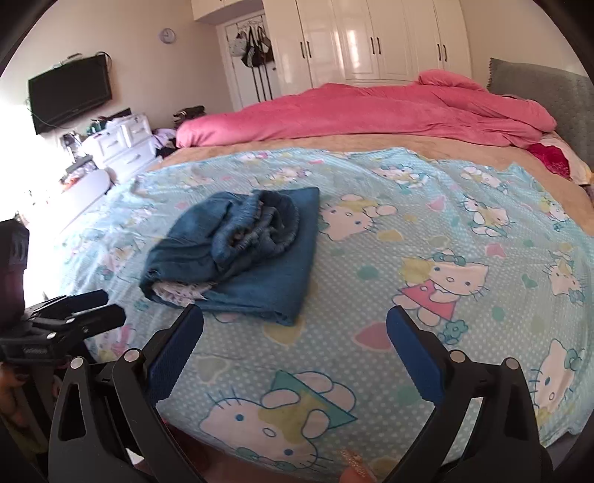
estimated depth of point (373,312): 0.179 m.
dist the cartoon-print sheet at (408,238) to point (234,88): 3.716 m.
distance point (373,312) to point (296,78): 2.835 m.
the cartoon-print sheet at (408,238) depth from viewpoint: 0.251 m.
point (296,78) depth: 2.175 m.
farther from viewpoint point (234,88) vs point (130,119): Point (234,88).
point (446,326) distance from viewpoint: 0.150 m.
depth to point (423,258): 0.220 m.
